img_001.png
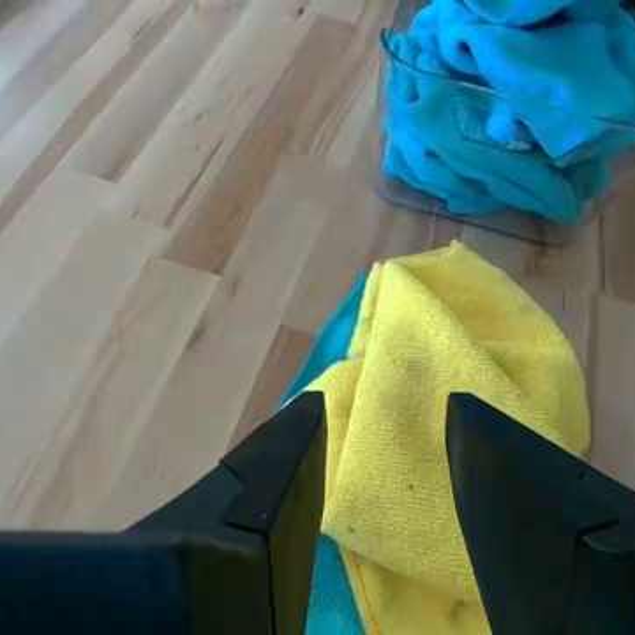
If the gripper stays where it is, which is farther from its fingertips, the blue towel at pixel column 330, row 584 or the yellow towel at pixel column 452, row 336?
The blue towel.

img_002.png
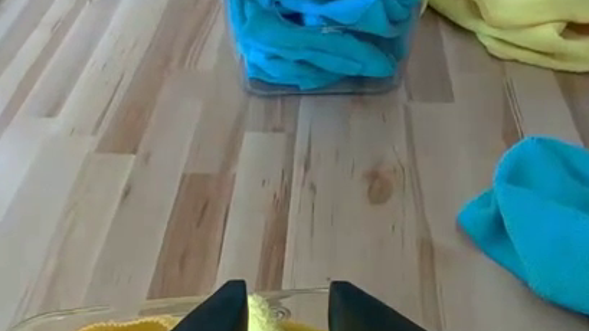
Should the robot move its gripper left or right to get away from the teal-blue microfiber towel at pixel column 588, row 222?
Left.

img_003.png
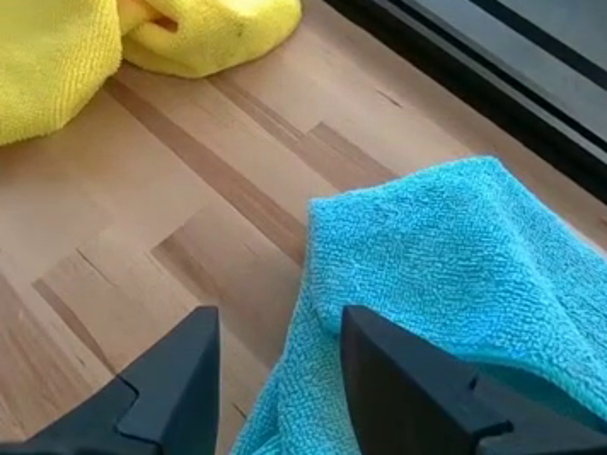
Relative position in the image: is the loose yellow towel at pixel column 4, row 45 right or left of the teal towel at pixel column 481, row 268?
Left.

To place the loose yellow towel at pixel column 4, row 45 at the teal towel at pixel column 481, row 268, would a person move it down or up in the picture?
Down.

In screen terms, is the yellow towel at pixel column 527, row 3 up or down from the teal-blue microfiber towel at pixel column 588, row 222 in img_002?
Up.

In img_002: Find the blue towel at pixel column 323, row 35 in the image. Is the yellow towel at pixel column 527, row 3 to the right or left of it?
Right.

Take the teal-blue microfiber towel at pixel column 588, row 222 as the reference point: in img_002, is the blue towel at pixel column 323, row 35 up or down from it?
Up.

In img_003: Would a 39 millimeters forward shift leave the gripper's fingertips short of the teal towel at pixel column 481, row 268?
Yes.

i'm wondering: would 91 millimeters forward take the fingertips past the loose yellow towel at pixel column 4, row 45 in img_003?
No.

